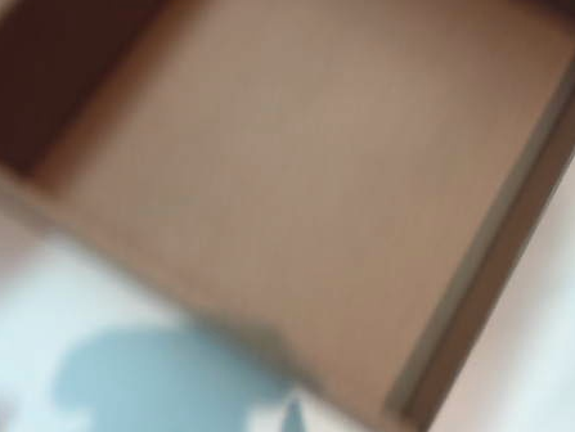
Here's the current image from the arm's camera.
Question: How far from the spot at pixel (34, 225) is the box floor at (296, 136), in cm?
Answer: 11.6

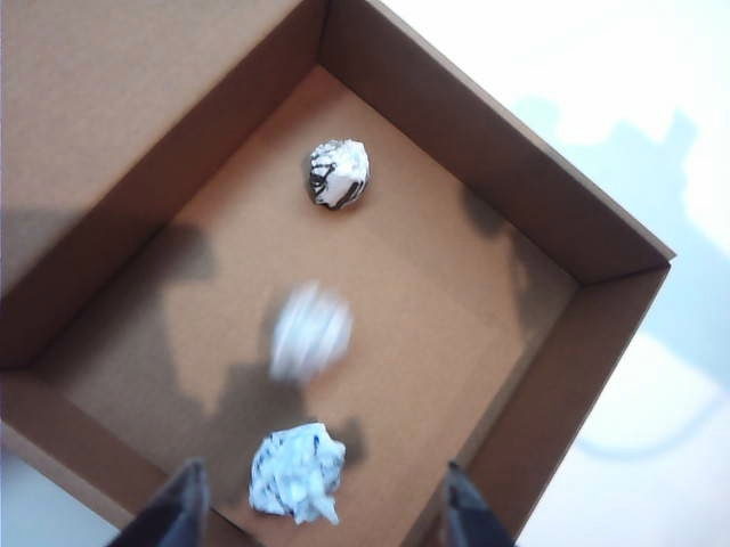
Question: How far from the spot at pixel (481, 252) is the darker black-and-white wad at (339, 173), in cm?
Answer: 8.8

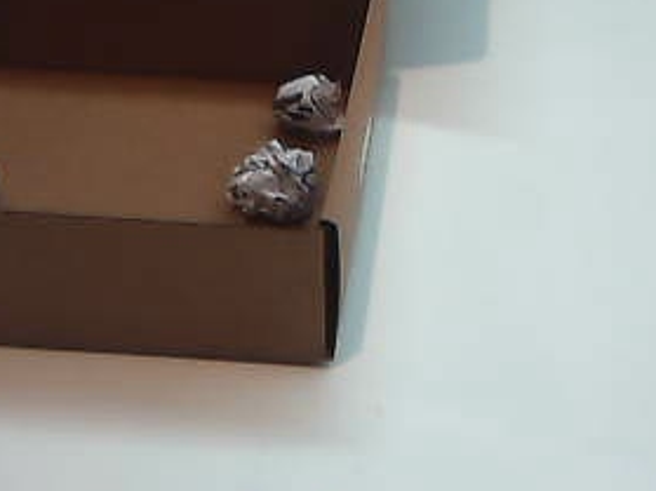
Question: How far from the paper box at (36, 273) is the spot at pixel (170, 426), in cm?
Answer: 6.7

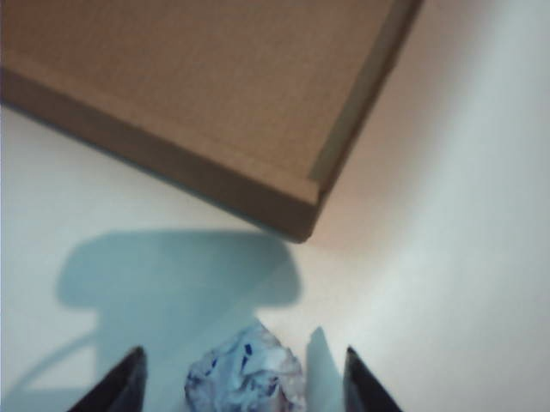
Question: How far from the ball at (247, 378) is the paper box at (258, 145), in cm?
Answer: 8.2

